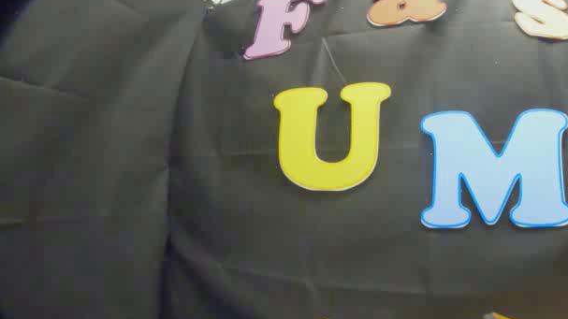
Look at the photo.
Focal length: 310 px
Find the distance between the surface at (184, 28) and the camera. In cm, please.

around 112.3 cm

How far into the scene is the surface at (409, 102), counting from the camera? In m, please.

around 0.722 m

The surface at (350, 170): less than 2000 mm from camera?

yep

